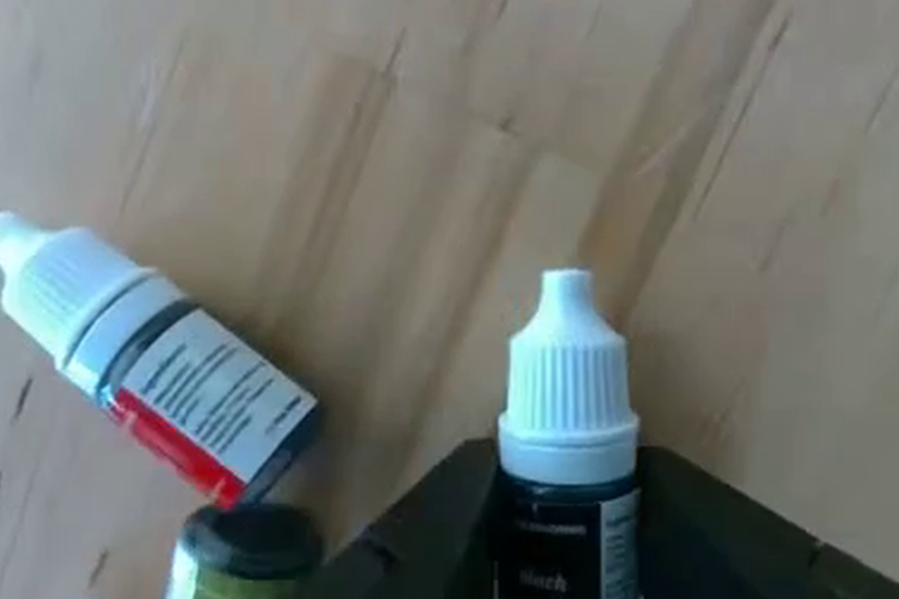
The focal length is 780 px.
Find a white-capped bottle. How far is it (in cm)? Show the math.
Location: (191, 390)
Endpoints: (94, 400), (180, 291)
Size in pixels = sqrt((180 - 94)^2 + (400 - 291)^2) = 139 px
Real size: about 1.6 cm
Depth = focal length * real size / size in pixels = 780 * 1.6 / 139 = 9.0 cm
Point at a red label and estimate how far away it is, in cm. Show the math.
Location: (153, 433)
Endpoints: (116, 401), (237, 498)
Size in pixels = sqrt((237 - 116)^2 + (498 - 401)^2) = 155 px
Real size: about 1.8 cm
Depth = focal length * real size / size in pixels = 780 * 1.8 / 155 = 9.1 cm
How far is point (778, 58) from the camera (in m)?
0.10
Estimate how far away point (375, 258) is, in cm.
10.3
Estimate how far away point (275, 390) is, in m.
0.09
